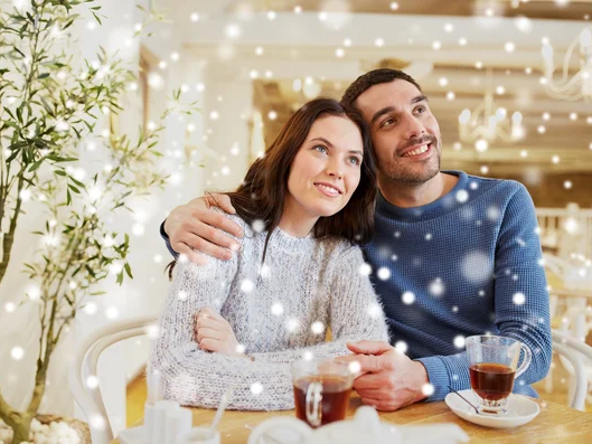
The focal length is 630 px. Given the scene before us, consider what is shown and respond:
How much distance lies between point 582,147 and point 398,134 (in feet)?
32.4

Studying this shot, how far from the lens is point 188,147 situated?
4603mm

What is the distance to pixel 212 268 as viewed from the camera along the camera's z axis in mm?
1192

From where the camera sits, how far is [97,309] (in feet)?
7.69

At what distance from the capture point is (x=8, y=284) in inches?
83.9

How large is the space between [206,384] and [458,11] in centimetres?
469

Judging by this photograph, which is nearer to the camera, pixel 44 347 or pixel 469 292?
pixel 469 292

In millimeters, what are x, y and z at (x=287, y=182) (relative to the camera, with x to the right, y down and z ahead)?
(-20, -87, 1383)

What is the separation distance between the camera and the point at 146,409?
792 mm

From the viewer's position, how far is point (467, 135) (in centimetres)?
516

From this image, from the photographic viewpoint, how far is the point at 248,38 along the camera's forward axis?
14.5 ft

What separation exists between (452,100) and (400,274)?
19.6 feet

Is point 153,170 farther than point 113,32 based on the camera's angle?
Yes

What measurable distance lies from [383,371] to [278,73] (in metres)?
4.67

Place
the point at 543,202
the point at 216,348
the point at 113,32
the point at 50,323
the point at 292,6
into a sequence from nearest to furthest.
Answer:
the point at 216,348, the point at 50,323, the point at 113,32, the point at 292,6, the point at 543,202

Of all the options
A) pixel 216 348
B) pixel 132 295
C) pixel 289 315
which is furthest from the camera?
pixel 132 295

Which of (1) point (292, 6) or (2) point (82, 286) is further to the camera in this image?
(1) point (292, 6)

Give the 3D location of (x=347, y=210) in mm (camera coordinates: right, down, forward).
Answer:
(119, -26, 1439)

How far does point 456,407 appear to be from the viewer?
3.16ft

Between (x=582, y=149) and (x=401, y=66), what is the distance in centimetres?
704

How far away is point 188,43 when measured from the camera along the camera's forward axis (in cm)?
449

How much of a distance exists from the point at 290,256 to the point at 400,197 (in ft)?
1.15

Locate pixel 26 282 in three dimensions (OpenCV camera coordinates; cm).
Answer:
(-92, 21, 214)
